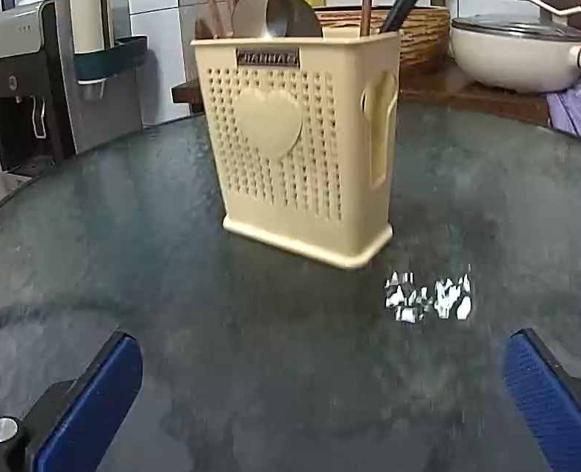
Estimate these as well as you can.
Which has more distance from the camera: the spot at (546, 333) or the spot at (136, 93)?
The spot at (136, 93)
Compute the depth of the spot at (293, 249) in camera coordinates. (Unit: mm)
338 millimetres
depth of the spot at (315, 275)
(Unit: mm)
315 millimetres
